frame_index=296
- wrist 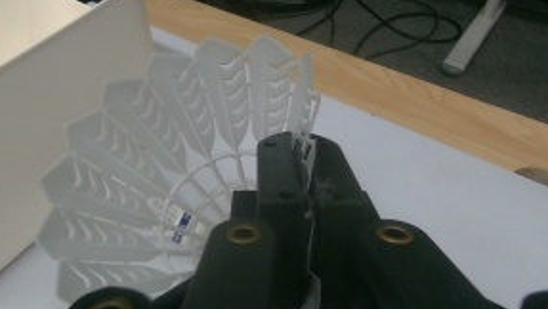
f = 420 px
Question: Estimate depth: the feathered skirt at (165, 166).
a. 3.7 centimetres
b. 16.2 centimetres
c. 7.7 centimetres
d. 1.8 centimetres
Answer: b

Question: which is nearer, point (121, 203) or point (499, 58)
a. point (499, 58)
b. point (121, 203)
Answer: b

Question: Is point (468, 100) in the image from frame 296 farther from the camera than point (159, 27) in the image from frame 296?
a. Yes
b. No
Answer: b

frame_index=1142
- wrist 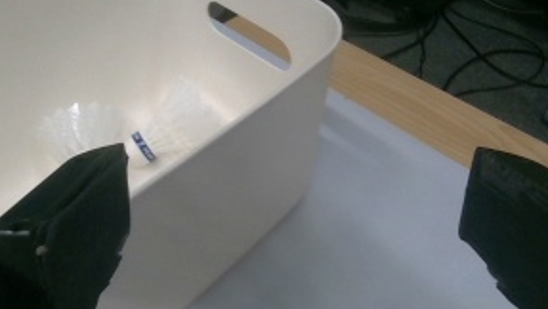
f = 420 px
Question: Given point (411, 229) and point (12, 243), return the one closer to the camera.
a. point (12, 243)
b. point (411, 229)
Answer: a

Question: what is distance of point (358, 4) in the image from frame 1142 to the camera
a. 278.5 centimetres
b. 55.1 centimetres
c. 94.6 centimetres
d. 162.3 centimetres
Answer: d

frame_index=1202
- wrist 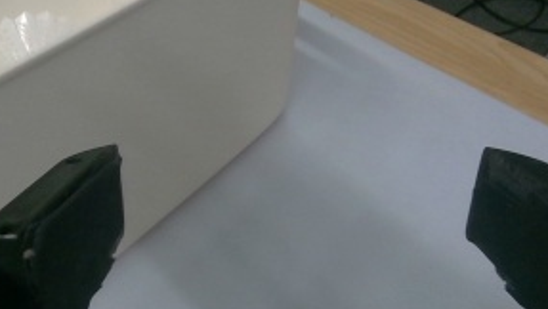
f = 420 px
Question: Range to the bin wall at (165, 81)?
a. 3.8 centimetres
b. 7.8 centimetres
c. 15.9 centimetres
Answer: c

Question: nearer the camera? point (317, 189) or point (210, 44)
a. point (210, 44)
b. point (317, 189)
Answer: a

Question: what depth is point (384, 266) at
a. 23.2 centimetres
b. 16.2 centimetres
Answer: a

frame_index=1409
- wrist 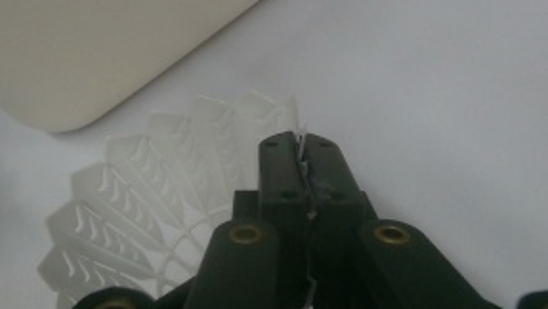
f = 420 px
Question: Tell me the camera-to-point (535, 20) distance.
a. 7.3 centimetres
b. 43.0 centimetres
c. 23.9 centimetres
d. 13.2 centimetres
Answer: c

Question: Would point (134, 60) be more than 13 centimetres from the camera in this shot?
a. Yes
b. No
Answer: a

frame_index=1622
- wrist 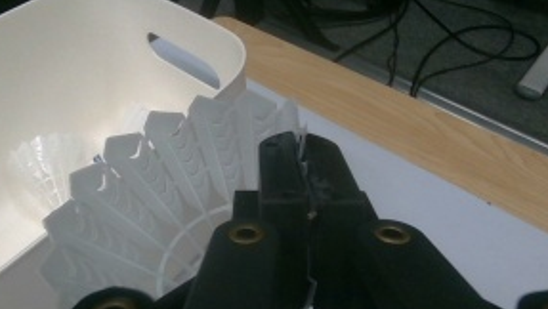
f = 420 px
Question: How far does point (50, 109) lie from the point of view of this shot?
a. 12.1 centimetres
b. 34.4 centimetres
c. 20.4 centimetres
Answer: b

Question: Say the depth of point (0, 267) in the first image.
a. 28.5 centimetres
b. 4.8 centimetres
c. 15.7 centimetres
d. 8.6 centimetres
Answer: a

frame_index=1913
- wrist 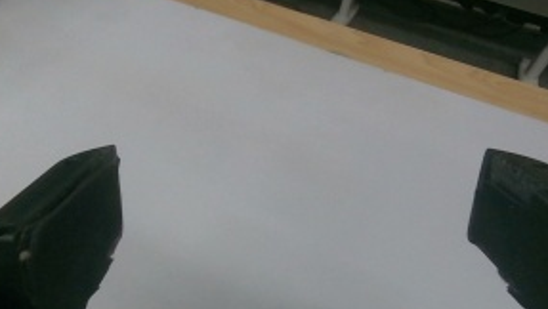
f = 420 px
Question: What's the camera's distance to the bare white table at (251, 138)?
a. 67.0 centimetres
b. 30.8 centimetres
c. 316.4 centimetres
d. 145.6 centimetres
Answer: b

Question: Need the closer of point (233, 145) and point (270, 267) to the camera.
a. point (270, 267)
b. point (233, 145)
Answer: a

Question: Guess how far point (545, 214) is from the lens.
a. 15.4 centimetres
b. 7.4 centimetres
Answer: b

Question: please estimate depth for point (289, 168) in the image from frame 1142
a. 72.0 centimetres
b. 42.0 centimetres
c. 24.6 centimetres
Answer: c

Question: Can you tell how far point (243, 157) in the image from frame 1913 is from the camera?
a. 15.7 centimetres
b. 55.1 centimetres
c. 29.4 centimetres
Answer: c

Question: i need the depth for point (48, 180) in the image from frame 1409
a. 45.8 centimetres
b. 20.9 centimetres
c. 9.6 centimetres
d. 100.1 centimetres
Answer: b

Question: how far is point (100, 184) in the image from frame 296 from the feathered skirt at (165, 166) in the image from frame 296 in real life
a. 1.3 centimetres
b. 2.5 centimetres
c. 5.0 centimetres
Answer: b

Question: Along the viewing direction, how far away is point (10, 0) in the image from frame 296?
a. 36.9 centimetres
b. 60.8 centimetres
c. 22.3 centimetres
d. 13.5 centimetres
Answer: a

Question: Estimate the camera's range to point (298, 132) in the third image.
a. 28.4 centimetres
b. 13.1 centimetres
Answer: a

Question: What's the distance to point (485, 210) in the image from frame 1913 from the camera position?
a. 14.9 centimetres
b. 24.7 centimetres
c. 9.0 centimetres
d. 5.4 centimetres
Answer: c

